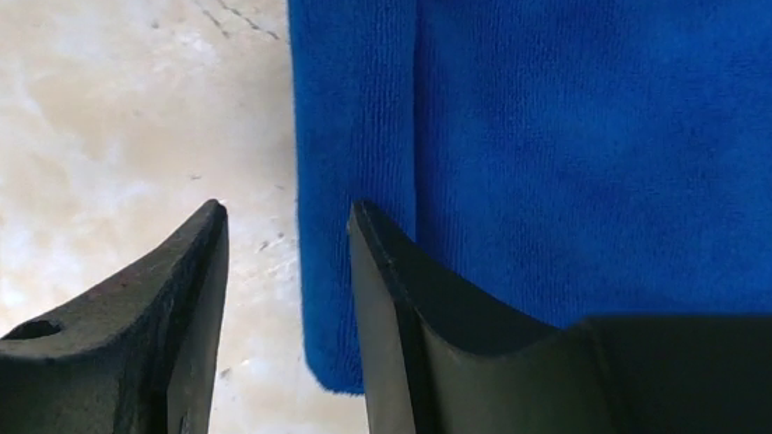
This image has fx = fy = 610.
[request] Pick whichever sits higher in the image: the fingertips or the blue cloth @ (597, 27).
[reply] the blue cloth @ (597, 27)
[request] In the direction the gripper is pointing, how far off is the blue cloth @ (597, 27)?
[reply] 0.040 meters
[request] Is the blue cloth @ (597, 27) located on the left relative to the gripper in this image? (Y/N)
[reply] N
